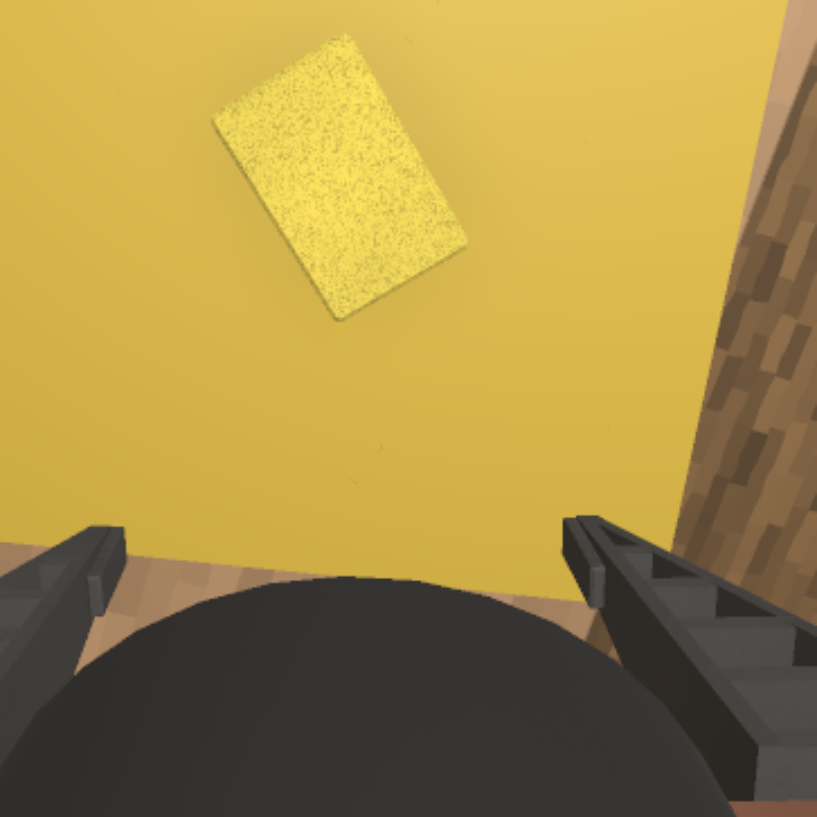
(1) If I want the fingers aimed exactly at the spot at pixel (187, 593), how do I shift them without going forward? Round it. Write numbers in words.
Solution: seven centimetres left, sixteen centimetres down
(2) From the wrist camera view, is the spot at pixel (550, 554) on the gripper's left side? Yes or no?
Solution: no
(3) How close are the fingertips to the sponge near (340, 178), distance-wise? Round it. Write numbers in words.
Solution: twenty-one centimetres
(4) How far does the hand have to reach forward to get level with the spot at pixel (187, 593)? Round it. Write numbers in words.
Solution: twenty-four centimetres
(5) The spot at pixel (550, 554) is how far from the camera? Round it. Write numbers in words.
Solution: forty-two centimetres
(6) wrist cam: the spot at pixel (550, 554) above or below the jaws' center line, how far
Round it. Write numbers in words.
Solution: fourteen centimetres down
